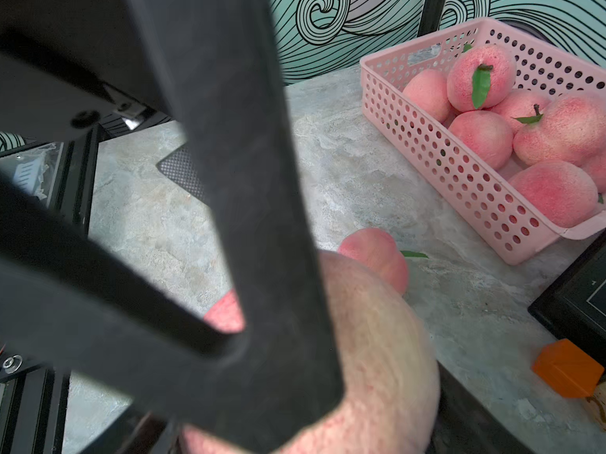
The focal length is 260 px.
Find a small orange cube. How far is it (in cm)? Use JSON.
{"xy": [570, 371], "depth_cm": 21.4}
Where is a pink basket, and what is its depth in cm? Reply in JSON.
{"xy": [507, 221], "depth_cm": 27.2}
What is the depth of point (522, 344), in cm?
25.2
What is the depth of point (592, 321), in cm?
22.2
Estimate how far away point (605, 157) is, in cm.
29.9
